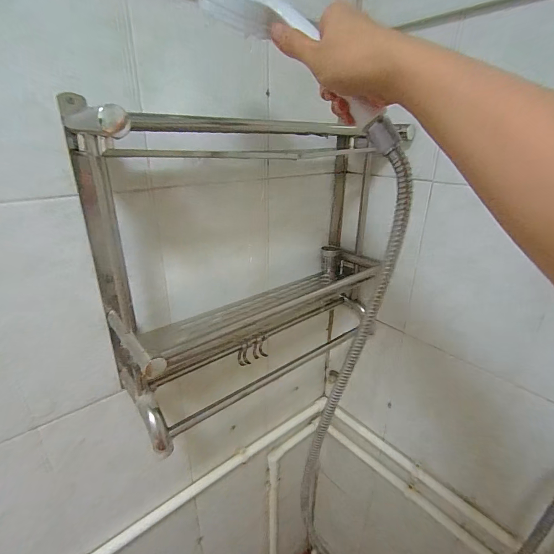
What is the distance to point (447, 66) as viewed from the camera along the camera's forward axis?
0.625 feet

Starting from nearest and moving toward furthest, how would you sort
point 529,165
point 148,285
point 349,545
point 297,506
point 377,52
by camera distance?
point 529,165 < point 377,52 < point 148,285 < point 349,545 < point 297,506

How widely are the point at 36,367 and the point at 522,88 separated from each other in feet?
1.815

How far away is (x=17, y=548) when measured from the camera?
47.1cm

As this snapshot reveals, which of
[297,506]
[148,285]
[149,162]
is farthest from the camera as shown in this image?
[297,506]

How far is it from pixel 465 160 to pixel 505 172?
26 millimetres

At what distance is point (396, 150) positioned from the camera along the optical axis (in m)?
0.294

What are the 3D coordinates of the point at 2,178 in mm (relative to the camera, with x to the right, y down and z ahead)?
(-287, -103, 340)

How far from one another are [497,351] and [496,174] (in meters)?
0.460

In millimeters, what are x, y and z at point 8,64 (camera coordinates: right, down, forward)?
(-257, -204, 311)

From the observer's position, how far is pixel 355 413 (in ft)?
2.606

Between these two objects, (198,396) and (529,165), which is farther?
(198,396)

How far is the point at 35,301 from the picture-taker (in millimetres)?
403

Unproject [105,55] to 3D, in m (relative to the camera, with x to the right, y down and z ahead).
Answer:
(-0.192, -0.248, 0.362)

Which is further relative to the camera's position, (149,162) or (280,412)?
(280,412)

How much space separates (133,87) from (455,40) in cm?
47.1

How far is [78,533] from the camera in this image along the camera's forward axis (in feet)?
1.710

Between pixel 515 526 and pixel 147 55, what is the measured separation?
35.52 inches

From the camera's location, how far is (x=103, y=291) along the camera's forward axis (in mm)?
441

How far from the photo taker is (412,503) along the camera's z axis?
73.2 cm

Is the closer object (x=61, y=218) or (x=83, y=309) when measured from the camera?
(x=61, y=218)

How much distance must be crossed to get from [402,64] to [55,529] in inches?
28.82

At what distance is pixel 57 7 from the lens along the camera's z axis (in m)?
0.322
